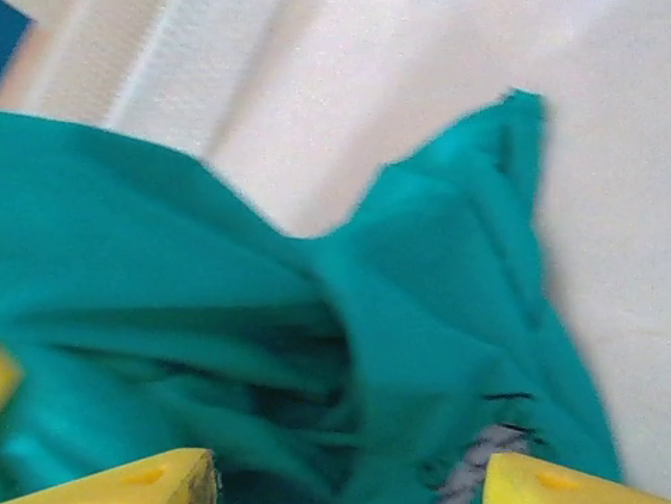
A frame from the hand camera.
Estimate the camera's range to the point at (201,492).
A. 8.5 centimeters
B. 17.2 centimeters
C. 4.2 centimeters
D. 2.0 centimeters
A.
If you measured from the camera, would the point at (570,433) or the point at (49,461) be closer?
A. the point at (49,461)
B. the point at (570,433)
A.
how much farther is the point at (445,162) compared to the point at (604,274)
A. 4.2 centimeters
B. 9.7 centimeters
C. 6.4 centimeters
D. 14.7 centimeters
A.
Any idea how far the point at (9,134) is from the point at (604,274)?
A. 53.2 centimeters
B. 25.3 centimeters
B.
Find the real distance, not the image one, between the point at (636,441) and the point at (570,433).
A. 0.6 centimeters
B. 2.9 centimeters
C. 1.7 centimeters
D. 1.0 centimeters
B.
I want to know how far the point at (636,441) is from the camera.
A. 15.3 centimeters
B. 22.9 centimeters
B.
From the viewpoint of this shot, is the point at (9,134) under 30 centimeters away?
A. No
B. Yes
B.
